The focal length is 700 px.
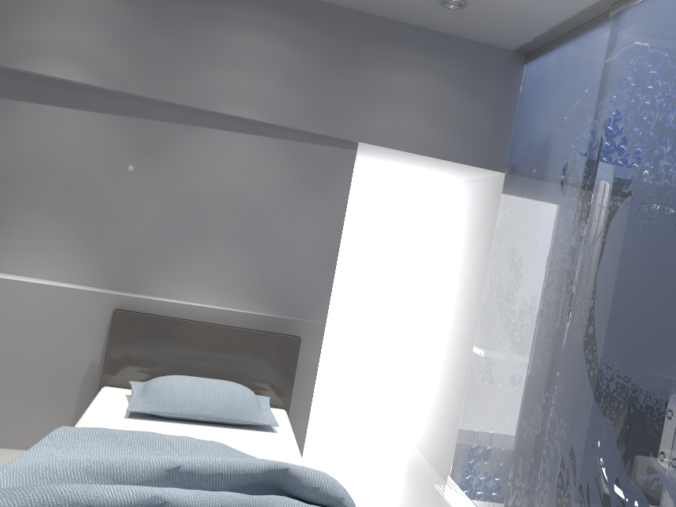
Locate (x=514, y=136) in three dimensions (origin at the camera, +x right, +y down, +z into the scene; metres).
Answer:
(1.08, -0.72, 4.27)

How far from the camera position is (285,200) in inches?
162

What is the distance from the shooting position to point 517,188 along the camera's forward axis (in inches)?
161

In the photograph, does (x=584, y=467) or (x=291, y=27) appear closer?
(x=584, y=467)

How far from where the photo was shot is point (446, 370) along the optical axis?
4790mm

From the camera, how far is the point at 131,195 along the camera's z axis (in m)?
3.98

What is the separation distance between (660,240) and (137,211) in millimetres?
2731

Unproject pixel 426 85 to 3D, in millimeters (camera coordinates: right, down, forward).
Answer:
(532, -1012, 4211)

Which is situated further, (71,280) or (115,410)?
(71,280)

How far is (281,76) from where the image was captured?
4.04 metres

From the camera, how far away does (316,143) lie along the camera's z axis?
4.14 meters

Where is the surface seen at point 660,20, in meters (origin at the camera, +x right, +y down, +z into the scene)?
(1.34, -0.97, 2.89)

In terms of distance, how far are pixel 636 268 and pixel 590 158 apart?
722mm

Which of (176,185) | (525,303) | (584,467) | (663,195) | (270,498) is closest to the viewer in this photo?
(270,498)

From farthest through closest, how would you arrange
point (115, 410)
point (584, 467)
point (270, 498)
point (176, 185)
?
point (176, 185)
point (115, 410)
point (584, 467)
point (270, 498)

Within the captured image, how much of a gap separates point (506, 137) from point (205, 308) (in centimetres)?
210

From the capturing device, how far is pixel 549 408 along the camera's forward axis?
10.6 ft

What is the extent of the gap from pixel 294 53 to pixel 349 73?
0.34 m

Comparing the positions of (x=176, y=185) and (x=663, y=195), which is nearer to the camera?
(x=663, y=195)

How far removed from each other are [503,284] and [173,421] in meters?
1.98

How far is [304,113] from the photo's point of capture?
13.4ft

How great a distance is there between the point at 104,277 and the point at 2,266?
54 centimetres

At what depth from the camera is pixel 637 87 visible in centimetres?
297
